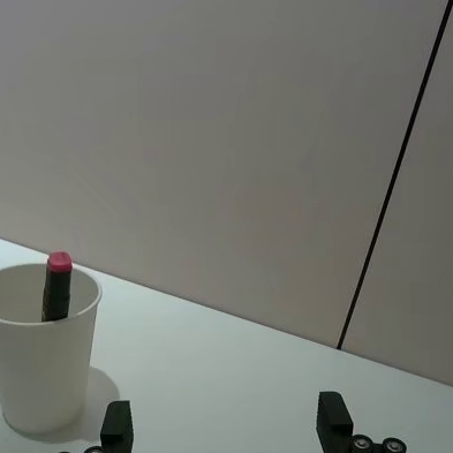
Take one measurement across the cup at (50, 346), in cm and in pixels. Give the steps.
Actual size ≈ 13.0 cm
Endpoints: (25, 263), (73, 422)
Apparent size = √((73 − 25)² + (422 − 263)²) = 166 px
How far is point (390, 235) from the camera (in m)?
0.43
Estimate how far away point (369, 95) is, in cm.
38.7
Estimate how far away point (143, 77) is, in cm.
45.9
